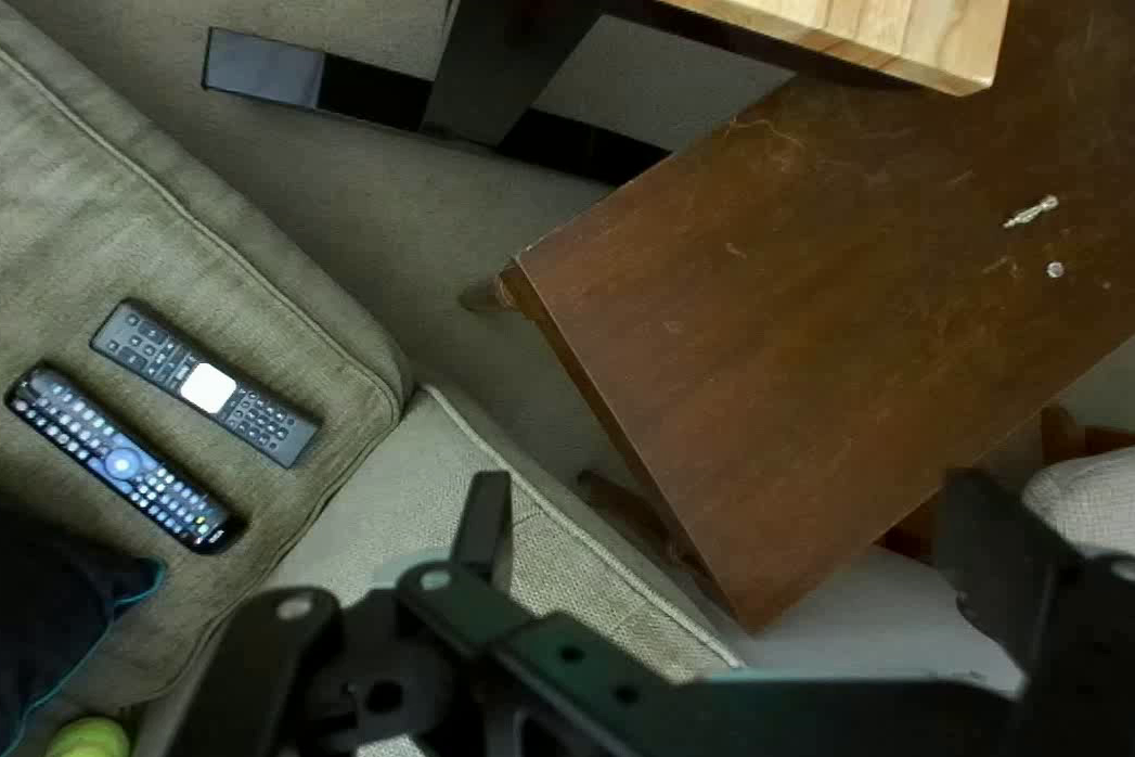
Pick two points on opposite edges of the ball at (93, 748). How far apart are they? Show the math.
True size ≈ 6.9 cm
Endpoints: (48, 748), (131, 748)
Apparent size = 131 − 48 = 83 px
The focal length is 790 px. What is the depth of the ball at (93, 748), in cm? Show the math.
Distance = focal length × true size ÷ apparent size = 790 × 6.9 ÷ 83 = 65.7 cm
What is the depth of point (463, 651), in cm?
9.9
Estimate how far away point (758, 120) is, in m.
0.655
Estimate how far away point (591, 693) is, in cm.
8.5
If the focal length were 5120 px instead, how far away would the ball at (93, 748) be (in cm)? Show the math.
Distance = focal length × true size ÷ apparent size = 5120 × 6.9 ÷ 83 = 425.6 cm
